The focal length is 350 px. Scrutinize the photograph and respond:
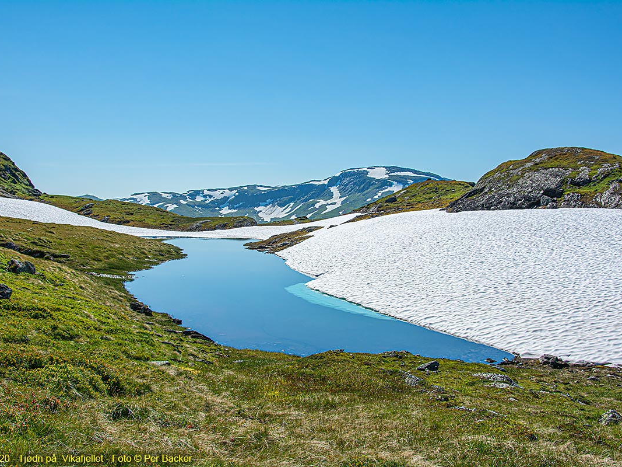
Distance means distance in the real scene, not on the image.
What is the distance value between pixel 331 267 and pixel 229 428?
49.4 m

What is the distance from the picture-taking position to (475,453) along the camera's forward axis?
34.4ft

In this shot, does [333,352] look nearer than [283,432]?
No

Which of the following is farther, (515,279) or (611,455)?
(515,279)

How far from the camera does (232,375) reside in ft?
62.2

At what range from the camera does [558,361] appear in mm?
24111

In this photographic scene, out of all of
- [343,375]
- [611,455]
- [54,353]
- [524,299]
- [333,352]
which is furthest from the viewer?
[524,299]

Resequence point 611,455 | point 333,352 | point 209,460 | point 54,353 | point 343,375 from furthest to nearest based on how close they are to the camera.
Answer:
point 333,352
point 343,375
point 54,353
point 611,455
point 209,460

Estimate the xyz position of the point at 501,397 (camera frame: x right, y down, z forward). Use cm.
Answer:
(949, 817, 1754)

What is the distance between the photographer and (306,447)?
34.6ft

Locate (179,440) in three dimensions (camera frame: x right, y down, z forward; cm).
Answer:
(-371, 586, 982)

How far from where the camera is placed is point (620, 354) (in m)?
24.2

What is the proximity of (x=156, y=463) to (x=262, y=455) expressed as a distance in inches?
113

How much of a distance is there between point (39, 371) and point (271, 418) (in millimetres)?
8262

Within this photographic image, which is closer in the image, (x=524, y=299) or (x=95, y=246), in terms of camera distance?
(x=524, y=299)

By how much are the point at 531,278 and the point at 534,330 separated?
10.9 meters

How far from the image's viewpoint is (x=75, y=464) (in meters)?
7.55

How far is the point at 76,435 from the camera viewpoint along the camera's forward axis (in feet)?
29.1

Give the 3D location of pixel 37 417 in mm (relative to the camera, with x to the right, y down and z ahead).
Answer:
(-7283, 4881, 9169)

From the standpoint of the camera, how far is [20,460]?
717cm

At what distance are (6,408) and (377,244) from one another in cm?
5872

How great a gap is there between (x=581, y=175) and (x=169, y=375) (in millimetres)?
91036

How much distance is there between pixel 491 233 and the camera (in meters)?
55.8
